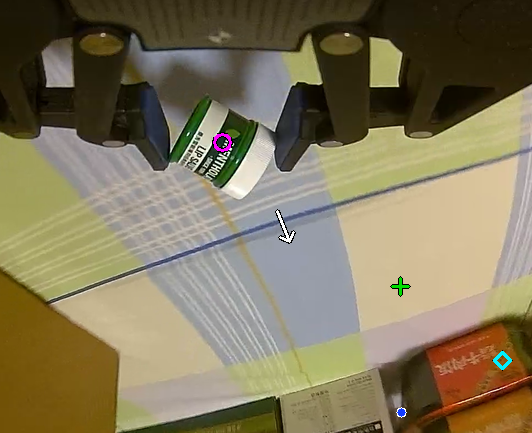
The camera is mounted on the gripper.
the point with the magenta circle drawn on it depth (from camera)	5.3 inches
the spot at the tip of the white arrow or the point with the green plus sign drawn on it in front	the spot at the tip of the white arrow
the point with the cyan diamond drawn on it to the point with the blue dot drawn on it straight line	5.2 inches
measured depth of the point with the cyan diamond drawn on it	14.4 inches
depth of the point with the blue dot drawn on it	16.3 inches
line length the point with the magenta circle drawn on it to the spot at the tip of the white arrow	6.2 inches
